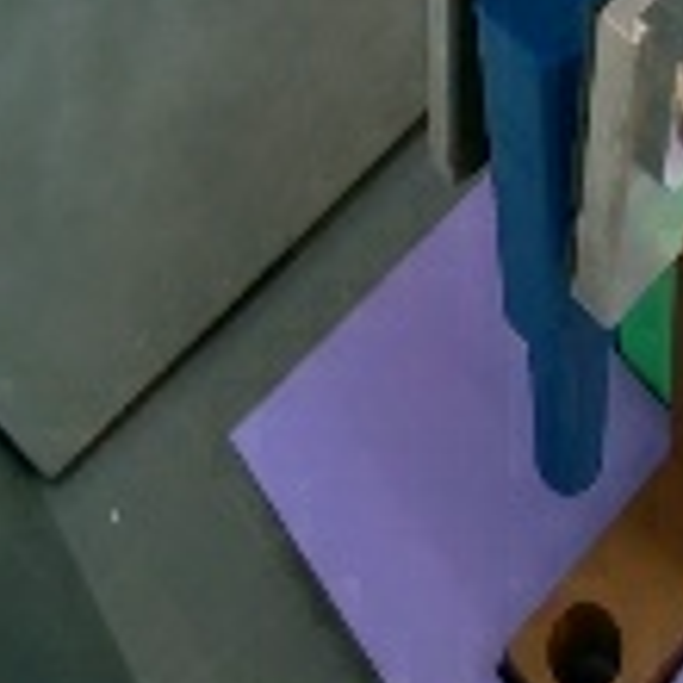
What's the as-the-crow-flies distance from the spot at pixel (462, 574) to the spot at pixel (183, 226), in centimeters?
16.9 cm.

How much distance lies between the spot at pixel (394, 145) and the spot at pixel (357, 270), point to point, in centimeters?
4.9 cm.

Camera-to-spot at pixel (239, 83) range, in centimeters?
38.4 cm.

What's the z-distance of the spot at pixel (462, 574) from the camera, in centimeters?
26.5 cm.

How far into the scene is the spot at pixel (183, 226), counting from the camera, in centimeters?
38.2 cm.

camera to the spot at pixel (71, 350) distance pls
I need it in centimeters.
37.4 cm.

